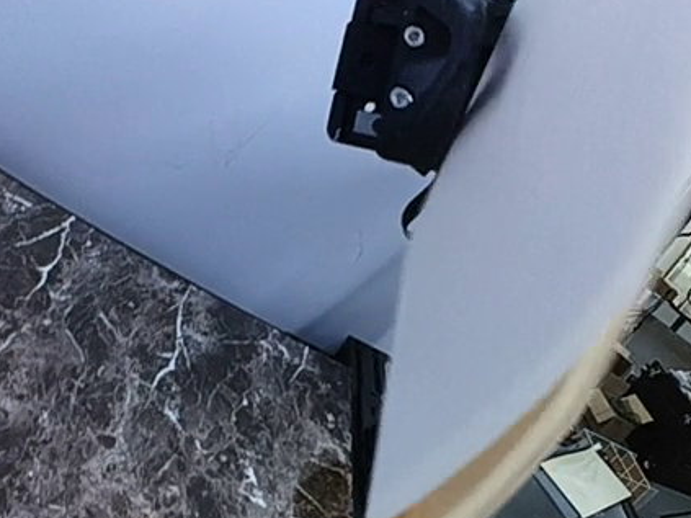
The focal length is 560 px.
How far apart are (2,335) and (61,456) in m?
0.13

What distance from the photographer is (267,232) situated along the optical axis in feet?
2.41

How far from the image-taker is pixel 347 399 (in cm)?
67.0

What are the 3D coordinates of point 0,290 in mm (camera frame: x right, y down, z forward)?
(-335, 28, 474)

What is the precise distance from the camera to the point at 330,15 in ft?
2.04

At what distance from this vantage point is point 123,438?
1.417ft

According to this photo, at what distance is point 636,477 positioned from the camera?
2.55m

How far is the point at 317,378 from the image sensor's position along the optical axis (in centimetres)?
67.3

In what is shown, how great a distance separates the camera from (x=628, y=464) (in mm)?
2651

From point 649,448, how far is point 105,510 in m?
3.53

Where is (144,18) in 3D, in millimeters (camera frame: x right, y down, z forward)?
(-252, -294, 621)

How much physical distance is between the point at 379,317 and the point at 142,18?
0.51 metres

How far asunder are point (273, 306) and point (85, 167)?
324 mm

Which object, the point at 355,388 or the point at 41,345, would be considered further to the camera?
the point at 355,388

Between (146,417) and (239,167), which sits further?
(239,167)

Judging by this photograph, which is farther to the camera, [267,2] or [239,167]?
[239,167]

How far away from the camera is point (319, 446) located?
0.57 m
